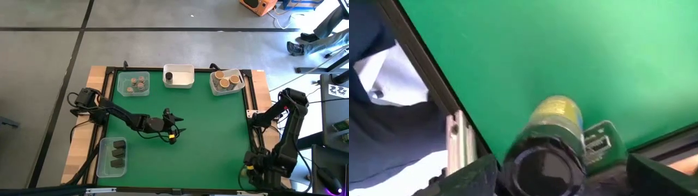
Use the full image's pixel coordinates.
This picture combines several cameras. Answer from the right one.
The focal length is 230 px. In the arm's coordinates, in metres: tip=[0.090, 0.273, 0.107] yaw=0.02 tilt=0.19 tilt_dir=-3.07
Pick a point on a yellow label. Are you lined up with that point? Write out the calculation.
Yellow label: at (560, 108)
Spot straight below the gripper: (568, 152)
Offset right in the picture ≈ -0.011 m
Offset up in the picture ≈ 0.007 m
Picture right, in the arm's axes = (cos(yaw), sin(yaw)) = (cos(0.02), sin(0.02)) = (1.000, 0.020)
Picture up, in the arm's axes = (-sin(yaw), cos(yaw)) = (-0.020, 1.000)
Move = offset right * picture right + offset up * picture up = -0.011 * (1.000, 0.020) + 0.007 * (-0.020, 1.000) = (-0.011, 0.007) m
Goal = tip + move = (0.090, 0.273) + (-0.011, 0.007) = (0.079, 0.280) m
Distance to move = sqrt((-0.011)^2 + 0.007^2) = 0.013 m
Lined up (within 0.02 m)? 0.013 < 0.02, so yes
